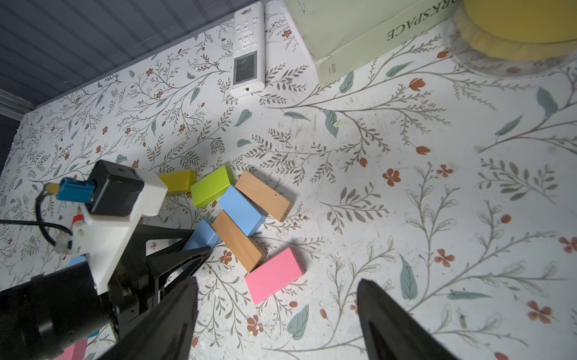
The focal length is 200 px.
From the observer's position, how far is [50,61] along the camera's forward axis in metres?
0.492

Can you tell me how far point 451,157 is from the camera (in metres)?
0.198

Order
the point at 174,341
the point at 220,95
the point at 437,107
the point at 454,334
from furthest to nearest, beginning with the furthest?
the point at 220,95
the point at 437,107
the point at 454,334
the point at 174,341

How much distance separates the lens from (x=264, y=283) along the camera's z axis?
0.214 m

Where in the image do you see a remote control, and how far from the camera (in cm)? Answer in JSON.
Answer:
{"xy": [248, 50], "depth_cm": 31.1}

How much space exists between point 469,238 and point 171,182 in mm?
352

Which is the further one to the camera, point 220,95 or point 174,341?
point 220,95

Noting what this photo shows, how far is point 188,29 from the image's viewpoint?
0.439 metres

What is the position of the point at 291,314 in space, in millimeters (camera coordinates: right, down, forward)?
(12, 135, 211)

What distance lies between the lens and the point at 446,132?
0.675 feet

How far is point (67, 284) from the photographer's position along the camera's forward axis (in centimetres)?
15.9

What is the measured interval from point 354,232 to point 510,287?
4.77 inches

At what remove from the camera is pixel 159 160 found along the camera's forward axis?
0.341 m

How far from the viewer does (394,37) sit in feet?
0.777

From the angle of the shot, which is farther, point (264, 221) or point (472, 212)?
point (264, 221)

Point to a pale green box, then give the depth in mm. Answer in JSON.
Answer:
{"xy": [352, 25], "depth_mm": 231}

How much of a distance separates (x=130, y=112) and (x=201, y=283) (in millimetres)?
351

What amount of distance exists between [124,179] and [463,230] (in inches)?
11.21

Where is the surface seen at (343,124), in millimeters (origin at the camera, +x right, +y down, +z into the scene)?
(78, -60, 246)
